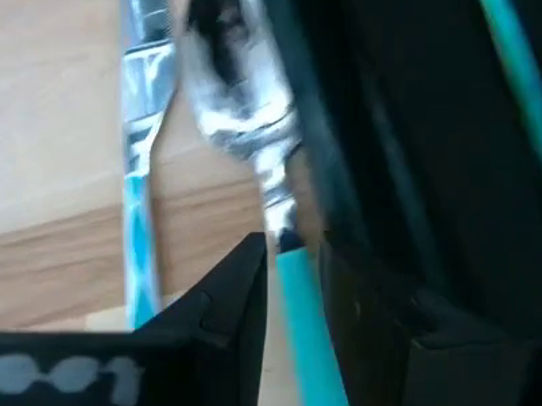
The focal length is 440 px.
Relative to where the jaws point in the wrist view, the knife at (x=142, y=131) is 0.02 metres up.
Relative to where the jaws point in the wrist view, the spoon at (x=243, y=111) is 0.03 metres up.
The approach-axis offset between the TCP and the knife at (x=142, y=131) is 0.05 metres.
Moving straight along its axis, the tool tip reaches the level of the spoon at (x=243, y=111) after 0.04 metres.
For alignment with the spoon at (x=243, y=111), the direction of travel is left.
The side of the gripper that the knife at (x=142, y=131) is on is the left.
